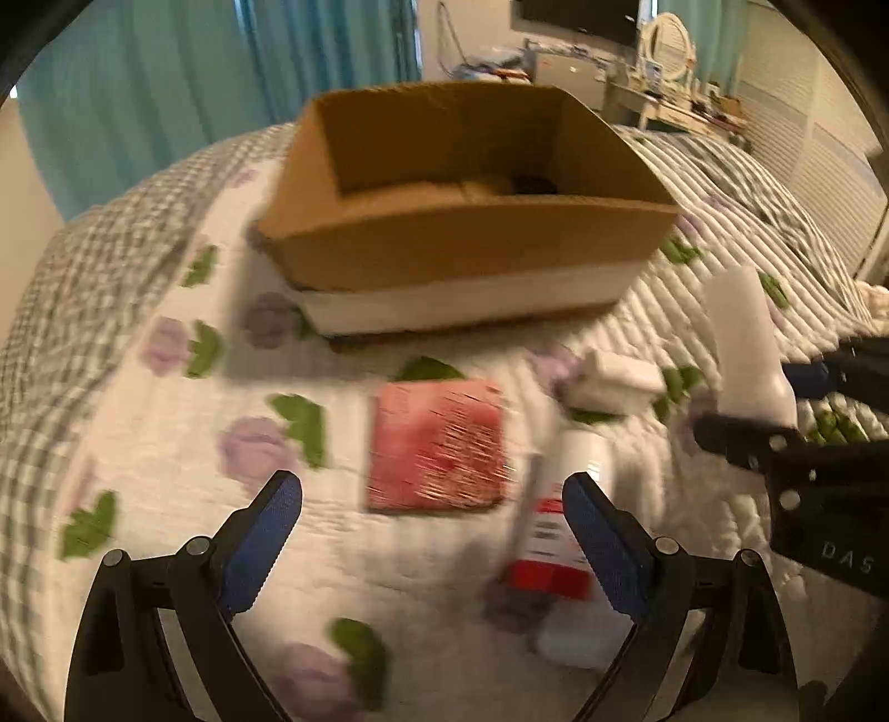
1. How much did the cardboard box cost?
Can't tell from the photo.
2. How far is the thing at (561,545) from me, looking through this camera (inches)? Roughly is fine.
5 inches
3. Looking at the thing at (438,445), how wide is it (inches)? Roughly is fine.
3 inches
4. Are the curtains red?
No, they're blue.
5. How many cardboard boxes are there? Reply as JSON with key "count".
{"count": 1}
